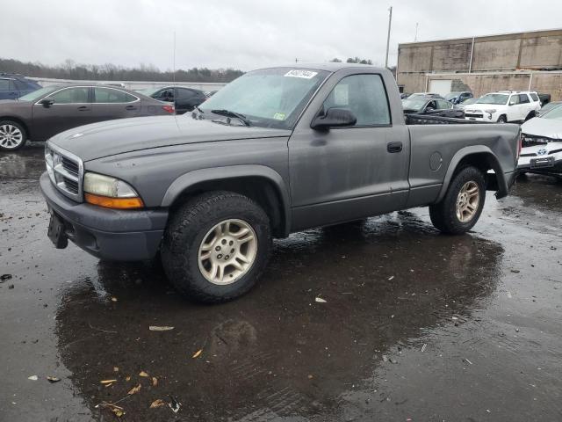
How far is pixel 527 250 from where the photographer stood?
16.6 feet

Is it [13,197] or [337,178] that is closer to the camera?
[337,178]

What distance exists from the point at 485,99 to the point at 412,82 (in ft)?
132

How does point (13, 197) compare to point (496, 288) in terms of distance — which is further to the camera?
point (13, 197)

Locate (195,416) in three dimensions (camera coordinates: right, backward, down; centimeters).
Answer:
(-44, -238, 105)

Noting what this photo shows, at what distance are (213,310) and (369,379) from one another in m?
1.27

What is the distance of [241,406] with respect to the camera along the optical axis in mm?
2471

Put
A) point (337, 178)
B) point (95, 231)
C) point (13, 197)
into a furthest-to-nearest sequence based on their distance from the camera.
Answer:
point (13, 197)
point (337, 178)
point (95, 231)

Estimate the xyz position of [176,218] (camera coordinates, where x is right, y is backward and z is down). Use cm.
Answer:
(-73, -326, 5)

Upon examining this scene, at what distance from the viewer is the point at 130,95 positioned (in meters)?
11.1

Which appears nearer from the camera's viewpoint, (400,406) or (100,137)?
(400,406)

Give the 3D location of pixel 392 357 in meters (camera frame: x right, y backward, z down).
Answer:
(0.71, -2.96, 0.93)

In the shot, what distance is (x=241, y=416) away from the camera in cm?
240

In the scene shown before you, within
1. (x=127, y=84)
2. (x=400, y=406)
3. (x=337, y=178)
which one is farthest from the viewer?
(x=127, y=84)

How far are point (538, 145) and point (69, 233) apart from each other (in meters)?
8.45

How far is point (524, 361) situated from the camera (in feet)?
9.69

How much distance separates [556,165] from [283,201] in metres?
6.82

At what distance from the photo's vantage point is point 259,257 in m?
3.64

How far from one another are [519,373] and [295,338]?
1.39 m

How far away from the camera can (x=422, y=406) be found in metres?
2.50

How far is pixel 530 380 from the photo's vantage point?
277cm

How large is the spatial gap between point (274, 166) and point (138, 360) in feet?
5.52

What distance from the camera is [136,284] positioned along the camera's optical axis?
3.84 metres
